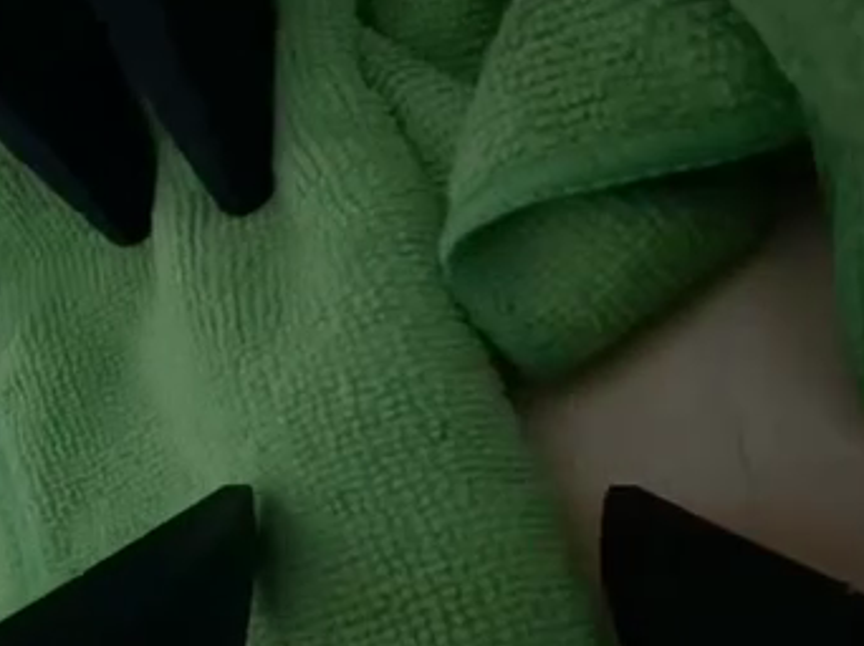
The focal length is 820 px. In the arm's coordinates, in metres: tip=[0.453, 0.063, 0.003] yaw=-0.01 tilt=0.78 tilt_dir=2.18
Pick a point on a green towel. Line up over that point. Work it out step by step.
Green towel: pixel (418, 536)
Spot straight below the gripper: (448, 533)
Error right in the picture: about 0.003 m
Error up in the picture: about -0.001 m
Picture right, in the arm's axes = (cos(yaw), sin(yaw)) = (cos(-0.01), sin(-0.01)) = (1.000, -0.010)
Picture up, in the arm's axes = (-sin(yaw), cos(yaw)) = (0.010, 1.000)
Move = error right * picture right + error up * picture up = 0.003 * (1.000, -0.010) + (-0.001) * (0.010, 1.000) = (0.003, -0.001) m
Goal = tip + move = (0.453, 0.063) + (0.003, -0.001) = (0.456, 0.062) m
Length of the move = sqrt(0.003^2 + (-0.001)^2) = 0.003 m
Lined up before moving (within 0.02 m)? 0.003 < 0.02, so yes
